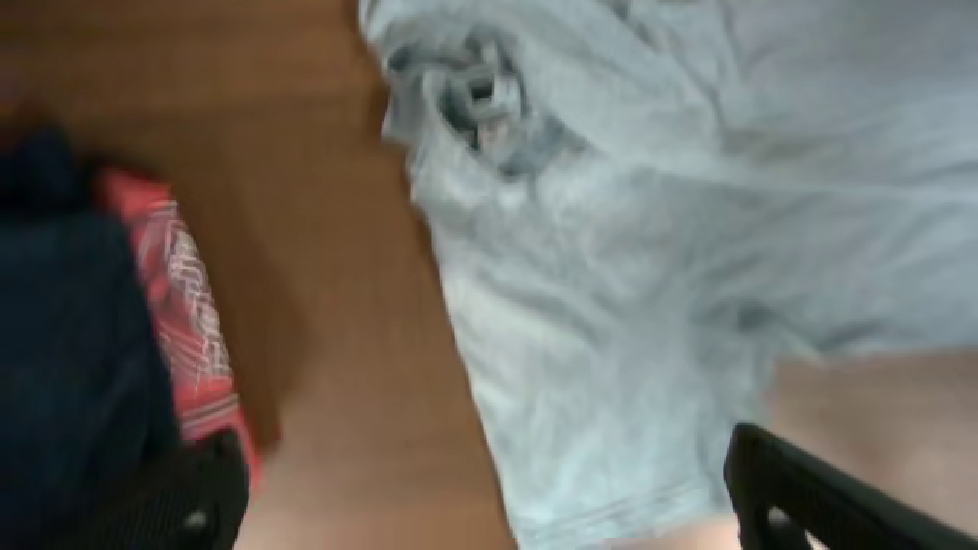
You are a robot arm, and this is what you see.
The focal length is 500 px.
Query: how far forward must the claw go to be level with the dark garment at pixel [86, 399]
Result: roughly 128 mm
Query: How far is it, along the gripper's heading, from the fingertips to the cloth at pixel [138, 197]?
Result: roughly 202 mm
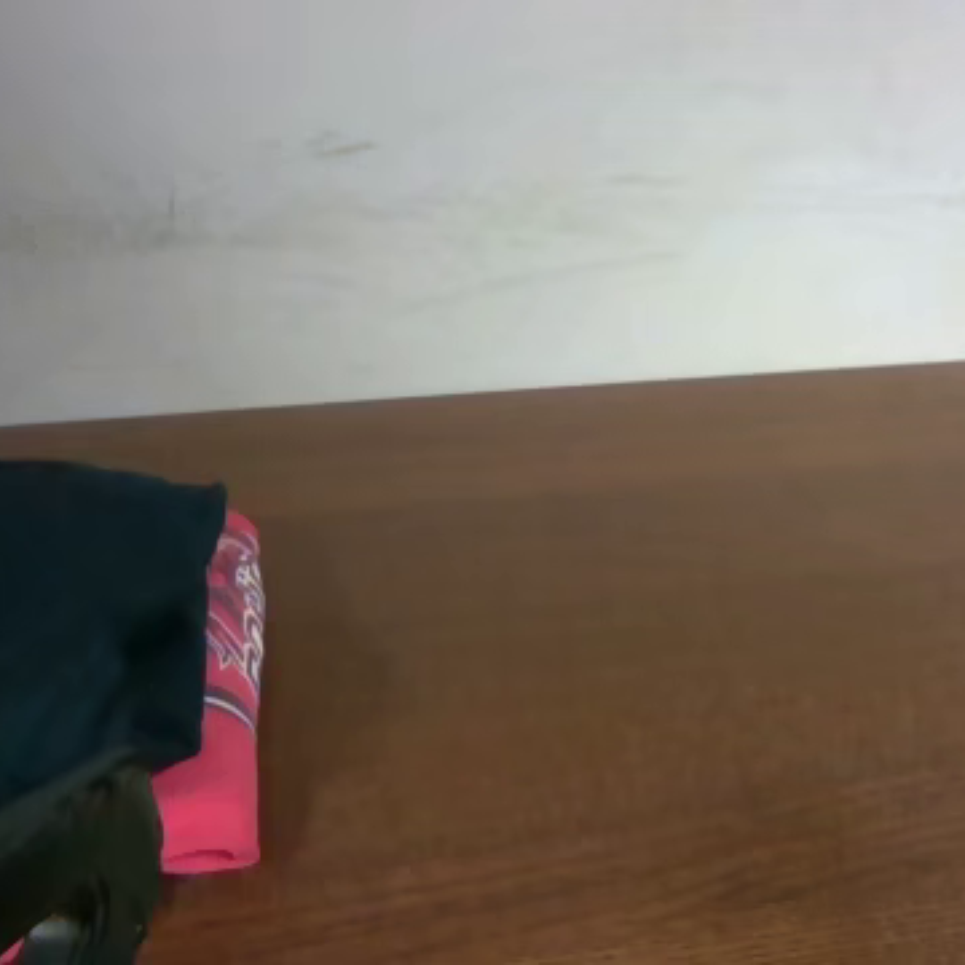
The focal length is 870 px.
Query: how far forward must the claw go to be level with the cloth at pixel [202, 789]
Result: roughly 128 mm
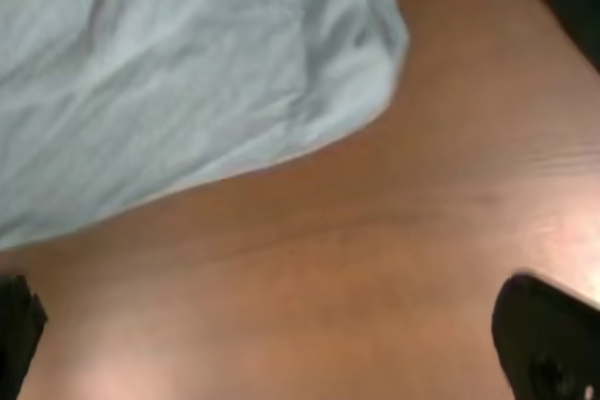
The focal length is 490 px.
Query: how far forward must the claw go to be level with the cloth at pixel [80, 50]
Result: roughly 248 mm
